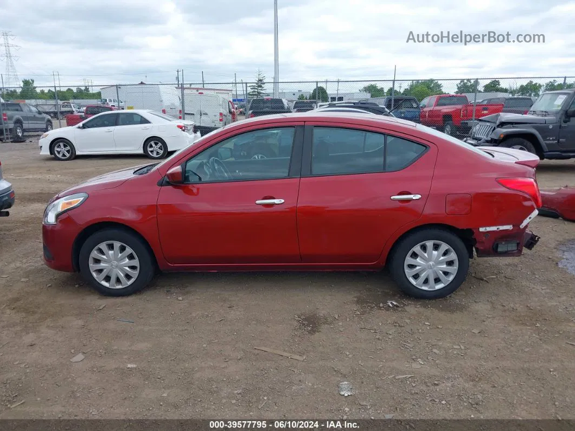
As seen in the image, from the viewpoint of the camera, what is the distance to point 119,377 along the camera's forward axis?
10.7 feet

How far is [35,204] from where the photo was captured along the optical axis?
8.60m

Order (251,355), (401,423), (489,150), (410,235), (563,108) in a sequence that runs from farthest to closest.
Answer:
(563,108) > (489,150) > (410,235) > (251,355) > (401,423)

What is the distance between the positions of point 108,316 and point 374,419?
8.24 feet

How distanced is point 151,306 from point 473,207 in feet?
9.89

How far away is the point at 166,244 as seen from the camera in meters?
4.36

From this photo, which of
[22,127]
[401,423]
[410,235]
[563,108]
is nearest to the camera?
[401,423]

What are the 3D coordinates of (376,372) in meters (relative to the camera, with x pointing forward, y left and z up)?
(3.25, -0.61, -1.09)

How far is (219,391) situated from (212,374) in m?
0.20

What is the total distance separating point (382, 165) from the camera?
13.9ft

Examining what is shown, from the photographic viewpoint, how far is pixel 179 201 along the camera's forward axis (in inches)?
168

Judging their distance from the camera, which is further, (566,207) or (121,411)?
(566,207)

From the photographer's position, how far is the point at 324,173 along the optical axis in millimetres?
4242

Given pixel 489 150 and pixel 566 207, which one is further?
pixel 566 207

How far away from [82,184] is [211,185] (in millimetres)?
1466

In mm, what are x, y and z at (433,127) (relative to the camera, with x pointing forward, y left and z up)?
(18672, -5787, 3501)

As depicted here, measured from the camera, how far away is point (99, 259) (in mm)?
4449

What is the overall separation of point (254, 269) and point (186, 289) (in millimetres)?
758

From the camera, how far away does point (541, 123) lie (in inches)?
427

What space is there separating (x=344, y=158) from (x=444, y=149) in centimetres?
89

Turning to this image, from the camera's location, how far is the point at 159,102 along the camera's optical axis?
2392 cm

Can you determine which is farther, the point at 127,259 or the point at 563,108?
the point at 563,108

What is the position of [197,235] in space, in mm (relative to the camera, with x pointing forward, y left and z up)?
(4297, 823, -178)
